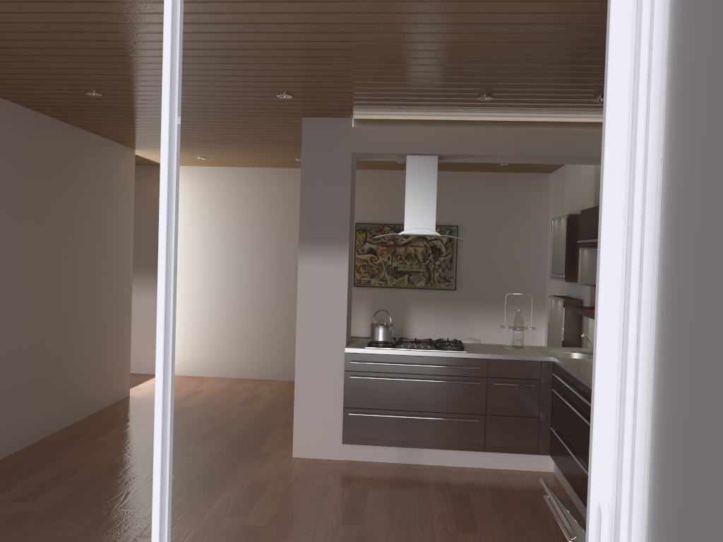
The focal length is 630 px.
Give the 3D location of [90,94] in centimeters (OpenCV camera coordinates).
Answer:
(-190, -123, 439)

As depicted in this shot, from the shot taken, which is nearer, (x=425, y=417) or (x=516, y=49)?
(x=516, y=49)

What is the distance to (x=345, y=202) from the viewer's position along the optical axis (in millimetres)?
4914

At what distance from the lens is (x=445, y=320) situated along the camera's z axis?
7.80 m

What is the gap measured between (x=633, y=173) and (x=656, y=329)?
0.36 metres

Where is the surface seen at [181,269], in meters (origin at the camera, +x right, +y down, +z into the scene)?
(-2.32, -0.02, 8.06)

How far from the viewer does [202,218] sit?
8.02 metres

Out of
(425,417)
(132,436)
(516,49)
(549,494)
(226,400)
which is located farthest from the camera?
(226,400)

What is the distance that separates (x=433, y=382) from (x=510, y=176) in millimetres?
3738

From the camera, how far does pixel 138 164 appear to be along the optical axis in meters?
8.05

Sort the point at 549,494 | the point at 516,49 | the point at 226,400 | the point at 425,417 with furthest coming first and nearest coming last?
the point at 226,400 → the point at 425,417 → the point at 516,49 → the point at 549,494

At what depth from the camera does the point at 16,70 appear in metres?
3.87

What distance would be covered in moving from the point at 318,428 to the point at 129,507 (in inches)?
60.7

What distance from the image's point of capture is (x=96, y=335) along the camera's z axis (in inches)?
241

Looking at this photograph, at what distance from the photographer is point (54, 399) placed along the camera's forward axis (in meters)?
5.42

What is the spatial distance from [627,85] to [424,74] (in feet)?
7.70

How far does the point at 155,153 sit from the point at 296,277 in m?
2.24

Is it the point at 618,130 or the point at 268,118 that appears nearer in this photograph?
the point at 618,130

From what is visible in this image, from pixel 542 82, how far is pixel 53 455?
14.6ft

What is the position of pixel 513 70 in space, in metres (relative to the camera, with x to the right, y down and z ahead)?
(0.86, -1.13, 3.53)

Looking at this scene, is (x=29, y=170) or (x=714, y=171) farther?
(x=29, y=170)

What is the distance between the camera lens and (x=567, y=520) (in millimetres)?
2358

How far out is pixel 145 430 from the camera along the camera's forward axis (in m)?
5.61
